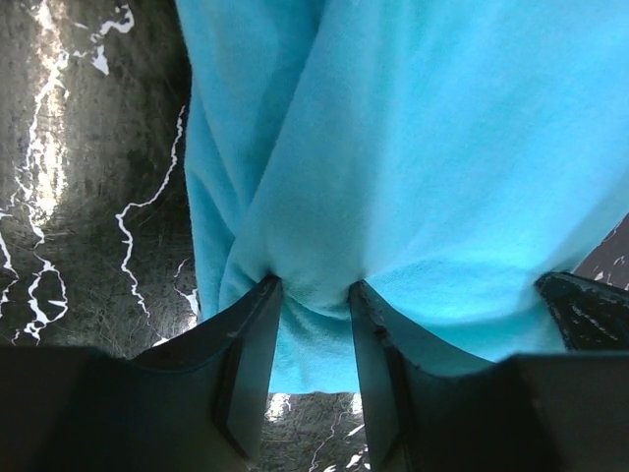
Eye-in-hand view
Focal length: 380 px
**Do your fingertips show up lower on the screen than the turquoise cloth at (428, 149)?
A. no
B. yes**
B

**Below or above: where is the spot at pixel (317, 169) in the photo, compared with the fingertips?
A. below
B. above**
B

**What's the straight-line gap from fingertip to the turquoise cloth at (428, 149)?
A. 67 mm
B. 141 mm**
A

